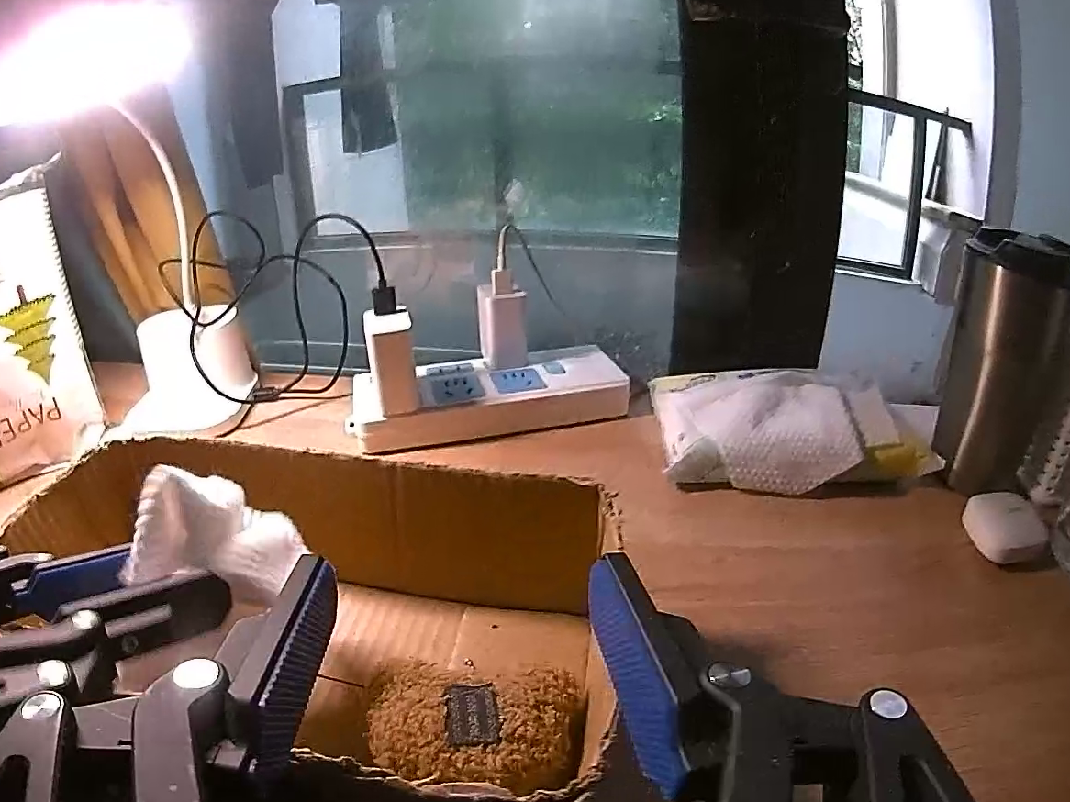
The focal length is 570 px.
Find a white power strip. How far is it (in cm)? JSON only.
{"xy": [490, 393], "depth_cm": 37.7}
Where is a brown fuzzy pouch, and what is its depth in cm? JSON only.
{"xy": [471, 718], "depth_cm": 15.9}
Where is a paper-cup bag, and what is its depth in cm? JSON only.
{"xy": [4, 348], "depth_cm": 30.4}
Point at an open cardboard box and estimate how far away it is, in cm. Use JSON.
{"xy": [433, 512], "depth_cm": 23.5}
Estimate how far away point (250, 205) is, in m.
0.514
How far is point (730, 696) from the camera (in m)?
0.068
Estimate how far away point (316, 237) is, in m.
0.514
